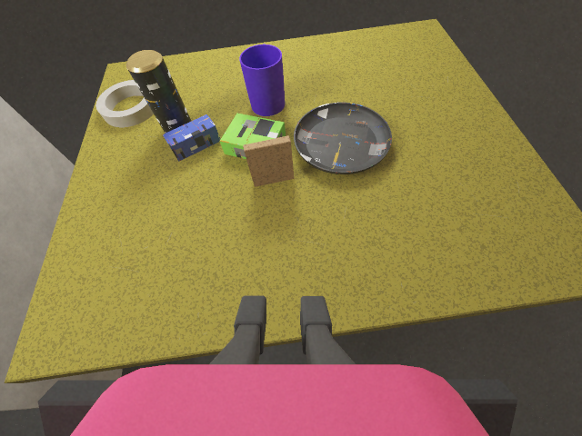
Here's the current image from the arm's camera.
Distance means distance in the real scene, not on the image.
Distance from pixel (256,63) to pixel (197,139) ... 0.176 m
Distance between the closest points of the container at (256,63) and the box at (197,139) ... 0.083 m
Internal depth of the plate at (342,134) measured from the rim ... 0.016 m
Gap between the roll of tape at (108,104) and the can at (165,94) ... 0.047 m
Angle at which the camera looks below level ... 60 deg
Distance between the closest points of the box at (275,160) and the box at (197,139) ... 0.112 m
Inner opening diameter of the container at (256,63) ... 0.065 m
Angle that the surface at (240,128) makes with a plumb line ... 90 deg
